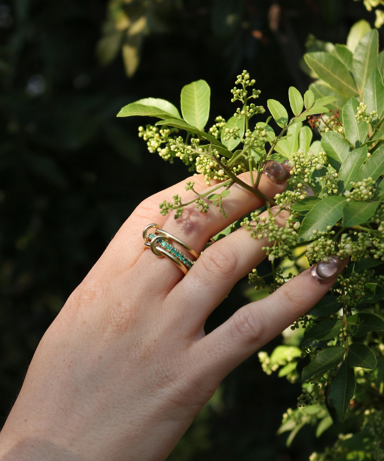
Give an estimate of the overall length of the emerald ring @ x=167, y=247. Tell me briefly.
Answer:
Roughly 2.1 cm.
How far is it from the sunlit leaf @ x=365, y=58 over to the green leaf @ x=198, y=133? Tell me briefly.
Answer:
~8.5 cm
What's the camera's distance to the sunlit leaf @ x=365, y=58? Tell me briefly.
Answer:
Depth: 23.7 cm.
